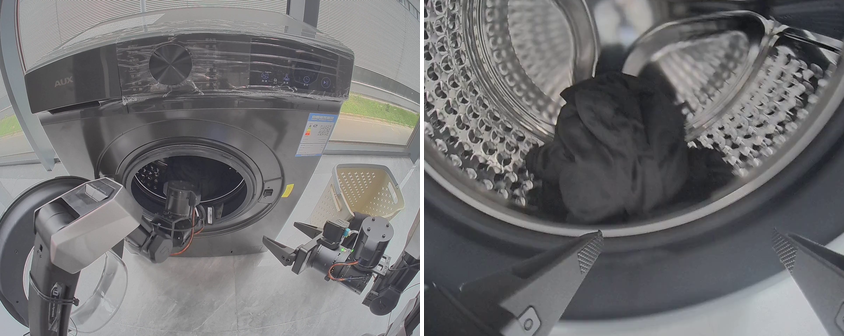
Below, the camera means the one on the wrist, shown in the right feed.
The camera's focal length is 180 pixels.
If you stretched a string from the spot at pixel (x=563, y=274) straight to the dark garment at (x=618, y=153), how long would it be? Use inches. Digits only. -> 4.7
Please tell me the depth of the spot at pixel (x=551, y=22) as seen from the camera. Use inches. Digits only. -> 8.0
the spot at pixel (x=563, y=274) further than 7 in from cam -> Nope.
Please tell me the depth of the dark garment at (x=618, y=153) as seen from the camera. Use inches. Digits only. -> 7.0
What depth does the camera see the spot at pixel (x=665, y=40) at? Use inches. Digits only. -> 8.5
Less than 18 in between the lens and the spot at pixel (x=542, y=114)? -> Yep.
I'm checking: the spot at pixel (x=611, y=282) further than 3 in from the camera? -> Yep.
